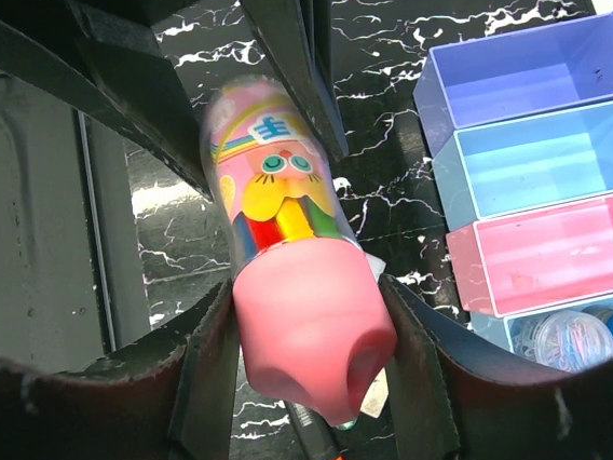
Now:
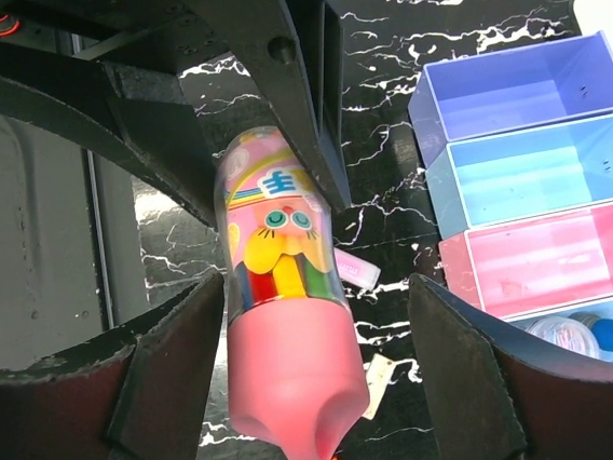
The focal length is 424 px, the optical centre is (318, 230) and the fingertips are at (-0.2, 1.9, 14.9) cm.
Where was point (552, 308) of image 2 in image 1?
[565, 302]
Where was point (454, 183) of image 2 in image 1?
[462, 172]
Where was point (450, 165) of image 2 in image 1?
[458, 154]
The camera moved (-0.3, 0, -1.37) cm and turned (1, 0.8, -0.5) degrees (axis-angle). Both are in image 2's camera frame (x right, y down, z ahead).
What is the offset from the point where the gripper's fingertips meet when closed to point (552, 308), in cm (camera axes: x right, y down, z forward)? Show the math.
In image 1: (565, 302)
Lens distortion: small
Without the rotation = (565, 302) rotated by (-1, -0.8, 0.5) degrees = (557, 311)
Disparity in x = 557 − 552 = 5 px, too small to triangulate
Estimated depth ≈ 33.4 cm
Right of the camera ≈ 18.6 cm
Down from the camera ≈ 6.2 cm
From the fingertips = (right, down, depth) − fingertips = (18.6, 6.2, 33.4) − (-0.2, 1.9, 14.9) = (18.8, 4.3, 18.5) cm
Between the fingers? no
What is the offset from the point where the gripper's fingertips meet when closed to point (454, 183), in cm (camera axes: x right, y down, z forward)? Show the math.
In image 1: (462, 172)
Lens distortion: small
Without the rotation = (462, 172) rotated by (-1, -0.8, 0.5) degrees = (456, 181)
Disparity in x = 456 − 454 = 2 px, too small to triangulate
Estimated depth ≈ 34.7 cm
Right of the camera = (x − centre x) × depth / focal length = (454 − 318) × 34.7 / 424 = 11.1 cm
Down from the camera = (y − centre y) × depth / focal length = (183 − 230) × 34.7 / 424 = -3.8 cm
From the fingertips = (right, down, depth) − fingertips = (11.1, -3.8, 34.7) − (-0.2, 1.9, 14.9) = (11.3, -5.7, 19.8) cm
Between the fingers? no
